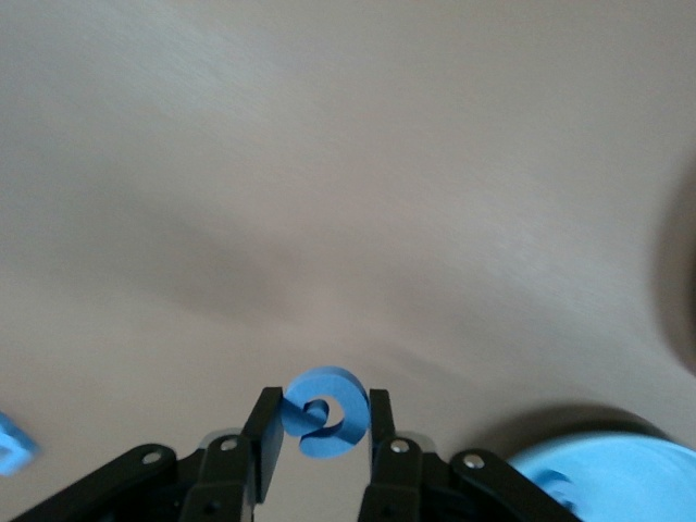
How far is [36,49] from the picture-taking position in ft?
0.686

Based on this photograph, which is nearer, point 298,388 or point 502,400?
point 298,388

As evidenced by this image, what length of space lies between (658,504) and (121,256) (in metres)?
0.366

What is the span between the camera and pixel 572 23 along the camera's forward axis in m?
0.216

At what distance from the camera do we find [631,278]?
247mm

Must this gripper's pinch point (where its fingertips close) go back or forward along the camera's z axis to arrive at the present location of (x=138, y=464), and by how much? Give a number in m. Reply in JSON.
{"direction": "back", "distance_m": 0.058}

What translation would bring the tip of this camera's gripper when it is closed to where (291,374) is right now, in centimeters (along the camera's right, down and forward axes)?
(-2.5, 0.3, 8.8)

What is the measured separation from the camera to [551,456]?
24.9 cm

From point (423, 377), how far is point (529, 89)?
172mm

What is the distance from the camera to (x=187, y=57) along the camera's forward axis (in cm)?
21.2

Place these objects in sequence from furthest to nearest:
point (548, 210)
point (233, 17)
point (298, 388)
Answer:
point (548, 210), point (233, 17), point (298, 388)

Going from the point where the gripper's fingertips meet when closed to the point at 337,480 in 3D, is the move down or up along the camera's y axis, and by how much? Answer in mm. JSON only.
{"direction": "down", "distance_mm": 75}

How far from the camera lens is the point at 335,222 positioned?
23.3 centimetres

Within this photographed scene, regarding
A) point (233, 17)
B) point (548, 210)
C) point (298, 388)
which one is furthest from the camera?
point (548, 210)

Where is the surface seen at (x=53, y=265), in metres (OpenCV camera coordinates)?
(-0.166, 0.000, 0.233)

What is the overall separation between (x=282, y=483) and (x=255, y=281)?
13.4cm

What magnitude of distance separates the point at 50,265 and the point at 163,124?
10.2cm

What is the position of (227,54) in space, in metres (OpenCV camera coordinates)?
(-0.063, -0.107, 0.213)

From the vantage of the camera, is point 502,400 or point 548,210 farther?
point 502,400

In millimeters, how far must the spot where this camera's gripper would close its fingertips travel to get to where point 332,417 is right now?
72

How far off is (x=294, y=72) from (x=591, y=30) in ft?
0.510

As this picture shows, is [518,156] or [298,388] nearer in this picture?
[298,388]

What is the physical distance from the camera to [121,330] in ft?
0.794

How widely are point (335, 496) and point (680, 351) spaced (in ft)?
0.769

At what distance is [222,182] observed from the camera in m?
0.226

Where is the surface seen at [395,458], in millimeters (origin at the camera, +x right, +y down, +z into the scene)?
(12, 51, 112)

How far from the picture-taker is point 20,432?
25.1 centimetres
